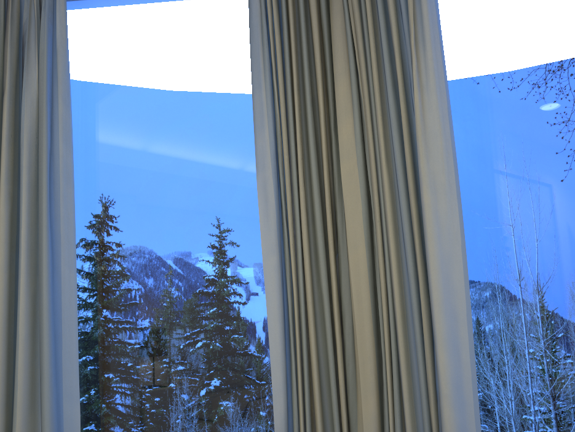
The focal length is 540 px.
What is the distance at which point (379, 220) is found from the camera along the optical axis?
143 cm

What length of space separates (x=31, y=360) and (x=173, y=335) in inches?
15.5

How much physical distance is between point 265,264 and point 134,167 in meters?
0.55

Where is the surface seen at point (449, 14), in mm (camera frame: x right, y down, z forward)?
(429, -531, 1479)

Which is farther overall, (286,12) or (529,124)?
(286,12)

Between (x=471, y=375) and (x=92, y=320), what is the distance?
1.09 meters

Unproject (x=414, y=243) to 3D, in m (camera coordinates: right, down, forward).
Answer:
(0.32, 0.07, 1.37)

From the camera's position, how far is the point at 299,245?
60.1 inches

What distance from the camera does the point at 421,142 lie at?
4.37ft

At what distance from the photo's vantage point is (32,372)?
1.48 m

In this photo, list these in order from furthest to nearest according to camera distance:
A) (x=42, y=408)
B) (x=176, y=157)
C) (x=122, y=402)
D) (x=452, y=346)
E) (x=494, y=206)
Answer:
(x=176, y=157) → (x=122, y=402) → (x=42, y=408) → (x=494, y=206) → (x=452, y=346)

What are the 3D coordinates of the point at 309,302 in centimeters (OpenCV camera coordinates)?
(6, 24, 149)

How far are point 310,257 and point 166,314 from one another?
0.48 metres

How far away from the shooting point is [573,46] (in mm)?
1223

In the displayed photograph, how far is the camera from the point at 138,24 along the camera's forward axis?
1814 mm

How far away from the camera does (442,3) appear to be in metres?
1.50

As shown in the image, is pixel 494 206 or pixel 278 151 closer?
pixel 494 206

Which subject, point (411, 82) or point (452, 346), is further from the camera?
point (411, 82)

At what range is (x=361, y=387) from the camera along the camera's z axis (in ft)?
4.54

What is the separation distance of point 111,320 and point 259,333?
45 cm

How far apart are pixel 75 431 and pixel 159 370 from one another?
0.28 meters

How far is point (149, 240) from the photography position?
1674 mm

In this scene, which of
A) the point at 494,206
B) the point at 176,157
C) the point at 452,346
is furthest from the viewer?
the point at 176,157
